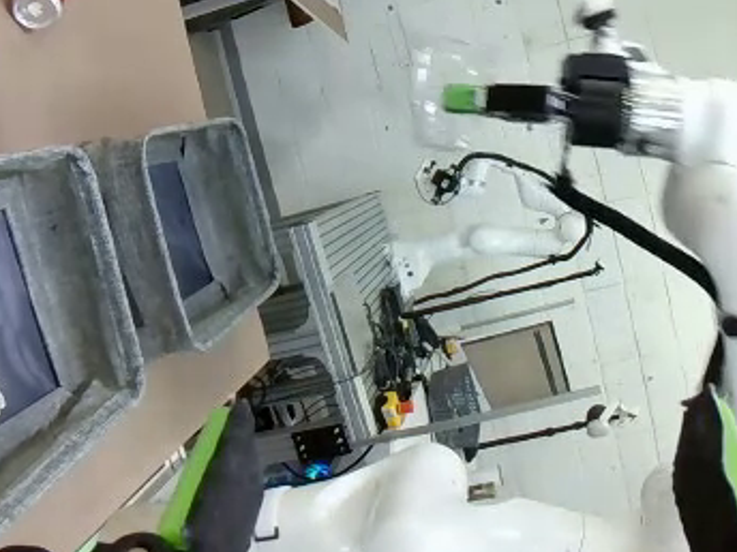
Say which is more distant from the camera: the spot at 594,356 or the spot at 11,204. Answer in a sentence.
The spot at 594,356 lies farther out.

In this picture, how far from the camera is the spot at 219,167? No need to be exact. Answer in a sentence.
The camera is 3 ft from the spot at 219,167.

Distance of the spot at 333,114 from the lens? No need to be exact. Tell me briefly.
Depth: 11 ft.

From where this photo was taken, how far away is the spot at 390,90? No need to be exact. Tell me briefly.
About 11 ft.

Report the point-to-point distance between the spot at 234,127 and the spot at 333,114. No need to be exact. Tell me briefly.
Approximately 8 ft.

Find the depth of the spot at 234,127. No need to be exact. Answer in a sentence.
The spot at 234,127 sits about 3 ft away.

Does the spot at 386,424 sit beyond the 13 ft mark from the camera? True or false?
False

